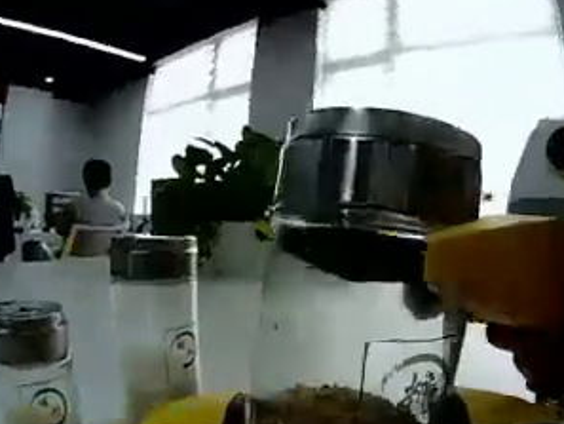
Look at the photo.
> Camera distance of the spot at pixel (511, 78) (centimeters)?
Around 198.7 cm.
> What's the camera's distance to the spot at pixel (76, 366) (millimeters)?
Around 308 mm.
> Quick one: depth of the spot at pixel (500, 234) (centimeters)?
Roughly 6.8 cm from the viewpoint.
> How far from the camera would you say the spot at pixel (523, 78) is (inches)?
Its depth is about 76.5 in.
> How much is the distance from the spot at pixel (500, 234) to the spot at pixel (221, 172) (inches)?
About 36.0 in, straight-line.
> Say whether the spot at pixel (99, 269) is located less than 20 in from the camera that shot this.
No.
